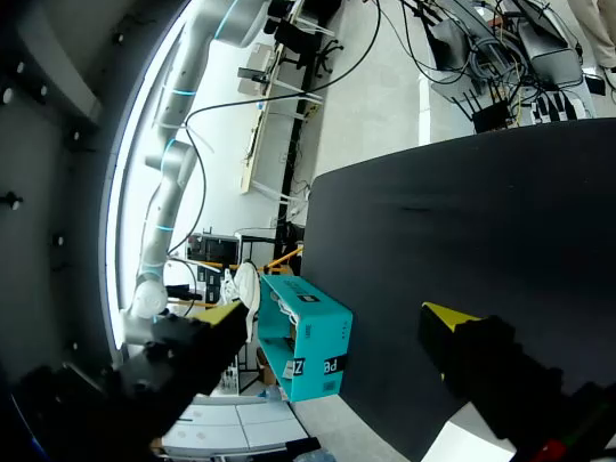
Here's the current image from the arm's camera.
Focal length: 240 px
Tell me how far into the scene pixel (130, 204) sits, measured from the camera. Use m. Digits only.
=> 2.60
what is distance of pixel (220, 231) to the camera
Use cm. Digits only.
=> 317
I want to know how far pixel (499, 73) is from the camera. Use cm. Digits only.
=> 64
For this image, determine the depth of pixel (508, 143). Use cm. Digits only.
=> 26
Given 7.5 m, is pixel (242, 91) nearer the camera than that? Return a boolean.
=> true
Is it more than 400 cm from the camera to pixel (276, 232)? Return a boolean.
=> false
